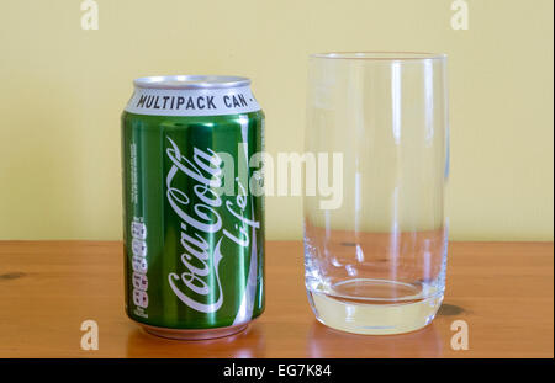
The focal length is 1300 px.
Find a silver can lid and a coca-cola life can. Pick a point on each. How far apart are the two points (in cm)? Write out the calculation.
Silver can lid: pixel (191, 81), depth: about 61.4 cm
Coca-cola life can: pixel (193, 206), depth: about 58.0 cm
Difference in the image plane: about 5.8 cm
Depth difference = 61.4 - 58.0 = 3.4 cm
Straight-line distance = sqrt(difference in the image plane^2 + depth difference^2) = sqrt(5.8^2 + 3.4^2) = 6.7 cm
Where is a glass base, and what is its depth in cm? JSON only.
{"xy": [374, 313], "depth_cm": 60.2}
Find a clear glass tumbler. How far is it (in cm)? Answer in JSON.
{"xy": [378, 190], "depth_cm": 59.4}
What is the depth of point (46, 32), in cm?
77.5
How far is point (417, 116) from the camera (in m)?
0.59
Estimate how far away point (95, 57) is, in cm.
77.5
